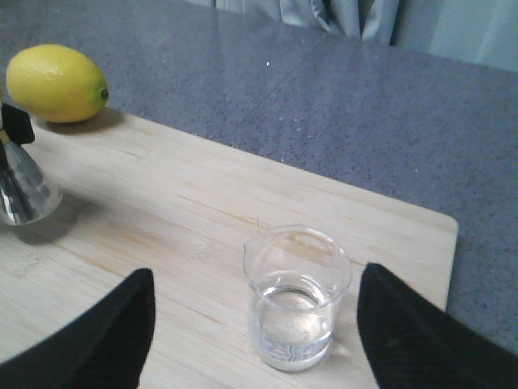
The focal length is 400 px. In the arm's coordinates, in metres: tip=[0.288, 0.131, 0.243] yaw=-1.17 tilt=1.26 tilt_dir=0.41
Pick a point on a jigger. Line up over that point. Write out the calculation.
Jigger: at (29, 196)
Going straight down, the gripper lands: below the picture
Error right in the picture ≈ -0.142 m
Error up in the picture ≈ 0.118 m
Picture right, in the arm's axes = (cos(yaw), sin(yaw)) = (cos(-1.17), sin(-1.17)) = (0.390, -0.921)
Picture up, in the arm's axes = (-sin(yaw), cos(yaw)) = (0.921, 0.390)
Move = error right × picture right + error up × picture up = -0.142 × (0.390, -0.921) + 0.118 × (0.921, 0.390) = (0.053, 0.177) m
New position = tip + move = (0.288, 0.131) + (0.053, 0.177) = (0.341, 0.308) m
Distance to move = √(0.053² + 0.177²) = 0.185 m
Already lined up (within 0.02 m)? 0.185 ≥ 0.02, so no
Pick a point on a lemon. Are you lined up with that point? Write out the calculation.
Lemon: at (54, 81)
Going straight down, the gripper lands: below the picture
Error right in the picture ≈ -0.164 m
Error up in the picture ≈ 0.233 m
Picture right, in the arm's axes = (cos(yaw), sin(yaw)) = (cos(-1.17), sin(-1.17)) = (0.390, -0.921)
Picture up, in the arm's axes = (-sin(yaw), cos(yaw)) = (0.921, 0.390)
Move = error right × picture right + error up × picture up = -0.164 × (0.390, -0.921) + 0.233 × (0.921, 0.390) = (0.151, 0.242) m
New position = tip + move = (0.288, 0.131) + (0.151, 0.242) = (0.439, 0.373) m
Distance to move = √(0.151² + 0.242²) = 0.285 m
Lined up (within 0.02 m)? 0.285 ≥ 0.02, so no
